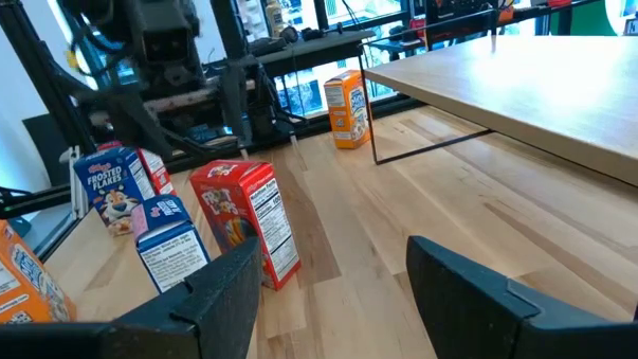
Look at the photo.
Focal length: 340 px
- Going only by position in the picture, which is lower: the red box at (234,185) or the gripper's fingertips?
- the gripper's fingertips
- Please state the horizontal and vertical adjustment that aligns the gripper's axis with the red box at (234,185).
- left by 7.1 cm, down by 4.2 cm
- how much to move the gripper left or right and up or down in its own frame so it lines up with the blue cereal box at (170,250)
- left by 10.4 cm, down by 6.5 cm
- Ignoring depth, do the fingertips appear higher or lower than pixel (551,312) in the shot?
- higher
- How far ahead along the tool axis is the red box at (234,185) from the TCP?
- 17.7 cm
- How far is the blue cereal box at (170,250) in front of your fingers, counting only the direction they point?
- 11.0 cm
